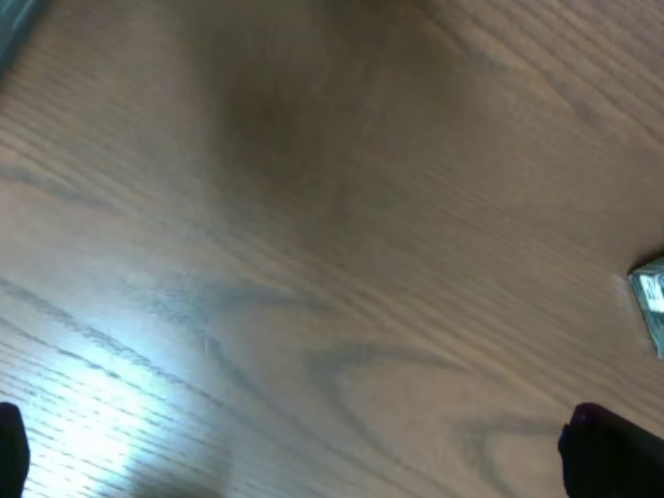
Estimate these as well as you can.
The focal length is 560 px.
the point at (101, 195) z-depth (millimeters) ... 310
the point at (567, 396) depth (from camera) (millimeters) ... 381
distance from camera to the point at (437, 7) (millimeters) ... 352
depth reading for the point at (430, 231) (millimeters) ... 356
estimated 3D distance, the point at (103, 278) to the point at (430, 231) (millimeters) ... 200
